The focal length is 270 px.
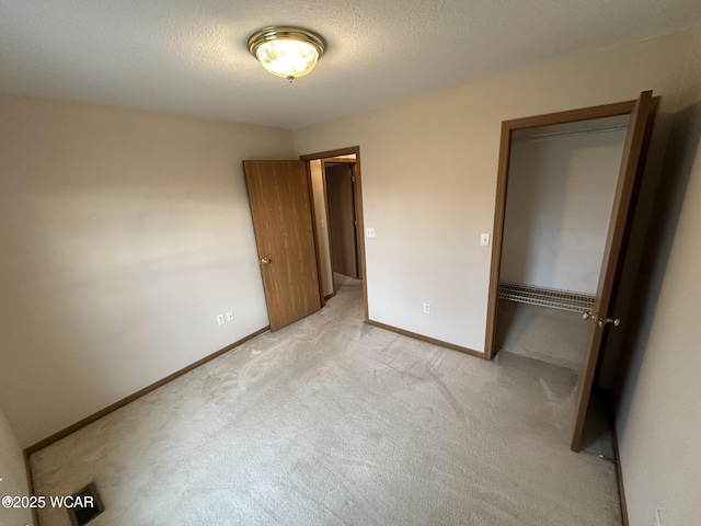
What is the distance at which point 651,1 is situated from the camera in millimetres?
1134

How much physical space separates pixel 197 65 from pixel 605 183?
3971mm

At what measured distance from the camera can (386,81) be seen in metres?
1.86

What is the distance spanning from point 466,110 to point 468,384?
2.16 metres

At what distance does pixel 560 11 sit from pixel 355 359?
260 centimetres

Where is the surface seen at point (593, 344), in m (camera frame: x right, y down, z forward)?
(1.27, 0.43, 1.41)

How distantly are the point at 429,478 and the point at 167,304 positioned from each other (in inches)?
93.6

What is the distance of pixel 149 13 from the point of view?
102cm

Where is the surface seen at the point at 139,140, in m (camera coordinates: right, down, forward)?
(-1.64, -0.95, 2.09)

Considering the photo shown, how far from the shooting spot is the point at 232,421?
196cm

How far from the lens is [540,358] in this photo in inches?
95.4

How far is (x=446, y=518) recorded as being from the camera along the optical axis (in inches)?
51.4

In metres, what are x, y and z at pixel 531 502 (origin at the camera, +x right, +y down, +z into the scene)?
(0.91, 1.21, 1.35)

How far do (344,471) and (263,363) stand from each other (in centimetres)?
134

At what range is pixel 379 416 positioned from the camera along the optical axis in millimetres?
1916

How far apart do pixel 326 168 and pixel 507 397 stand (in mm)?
4213

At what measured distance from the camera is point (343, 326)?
10.6 feet

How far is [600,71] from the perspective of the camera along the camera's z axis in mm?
1580

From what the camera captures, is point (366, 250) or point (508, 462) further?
point (366, 250)

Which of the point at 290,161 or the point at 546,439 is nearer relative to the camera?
the point at 546,439

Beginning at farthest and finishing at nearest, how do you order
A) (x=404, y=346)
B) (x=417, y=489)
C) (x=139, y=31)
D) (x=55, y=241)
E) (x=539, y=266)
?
1. (x=539, y=266)
2. (x=404, y=346)
3. (x=55, y=241)
4. (x=417, y=489)
5. (x=139, y=31)

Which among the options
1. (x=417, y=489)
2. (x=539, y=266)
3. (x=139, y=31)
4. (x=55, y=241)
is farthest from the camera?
(x=539, y=266)

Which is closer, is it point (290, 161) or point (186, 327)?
point (186, 327)
